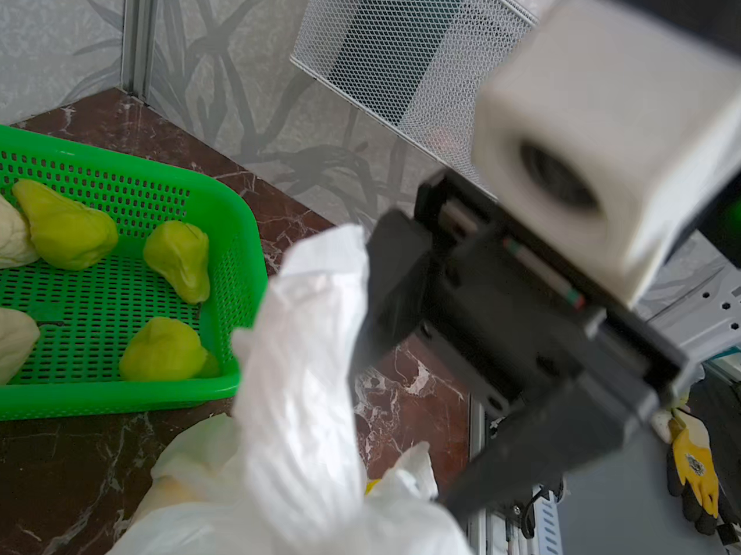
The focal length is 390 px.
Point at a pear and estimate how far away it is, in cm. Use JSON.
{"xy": [74, 234], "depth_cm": 37.2}
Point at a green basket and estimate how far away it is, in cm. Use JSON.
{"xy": [89, 307], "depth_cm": 39.8}
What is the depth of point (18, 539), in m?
0.282
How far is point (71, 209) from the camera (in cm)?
38.0
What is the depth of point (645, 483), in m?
0.671
